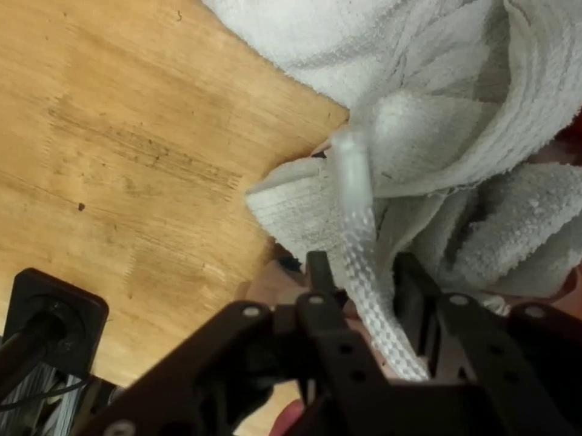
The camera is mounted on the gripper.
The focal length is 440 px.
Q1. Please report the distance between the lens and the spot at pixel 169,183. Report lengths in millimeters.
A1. 312 millimeters.

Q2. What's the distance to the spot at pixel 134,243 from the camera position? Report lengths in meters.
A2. 0.332 meters.

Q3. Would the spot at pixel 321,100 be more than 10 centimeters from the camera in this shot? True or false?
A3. True.

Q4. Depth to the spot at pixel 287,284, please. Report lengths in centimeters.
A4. 24.2 centimeters.

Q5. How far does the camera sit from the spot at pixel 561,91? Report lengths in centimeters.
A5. 16.2 centimeters.

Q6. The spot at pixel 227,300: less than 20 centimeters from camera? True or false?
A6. False.

